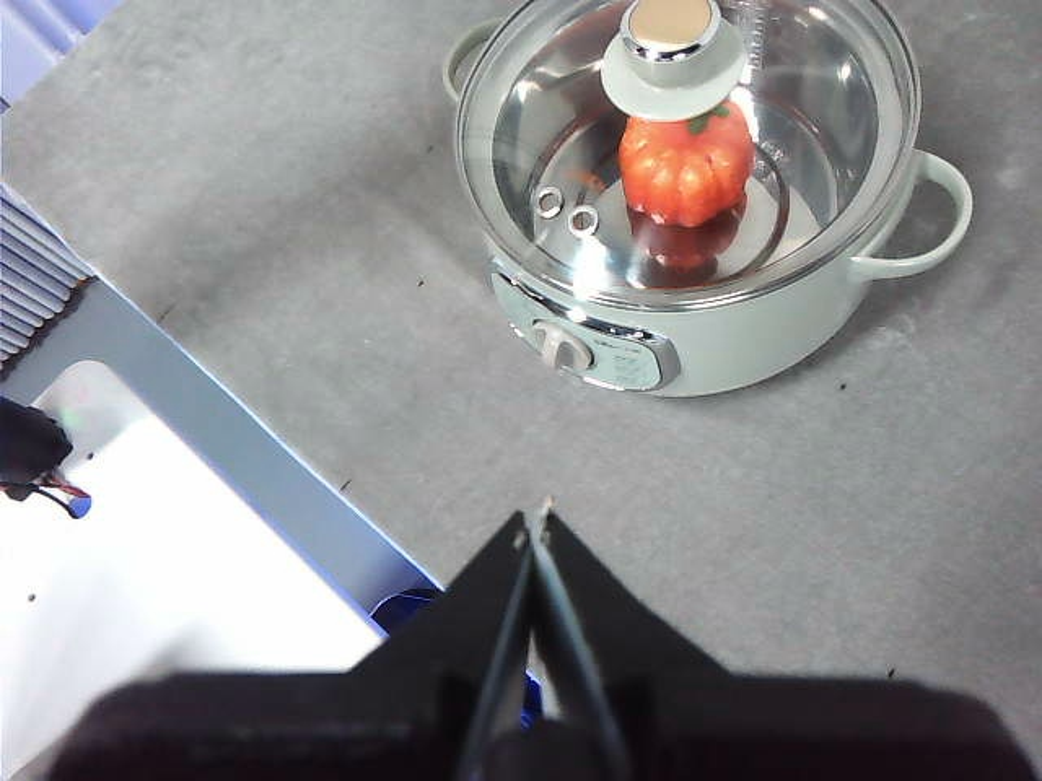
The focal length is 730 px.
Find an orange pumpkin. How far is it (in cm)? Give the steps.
Location: (686, 163)
Opposite edges: (623, 179), (753, 156)
Size in the image = √((753 - 623)² + (179 - 156)²) = 132 px
Real size ≈ 7.5 cm
Depth = focal length × real size / size in the image = 730 × 7.5 / 132 = 41.5 cm
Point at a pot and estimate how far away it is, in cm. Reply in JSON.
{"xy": [718, 334], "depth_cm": 37.1}
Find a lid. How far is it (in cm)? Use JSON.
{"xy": [562, 114], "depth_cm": 48.3}
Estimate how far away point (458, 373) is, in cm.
51.3
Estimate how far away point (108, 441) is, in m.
0.586
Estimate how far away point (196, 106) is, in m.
0.659
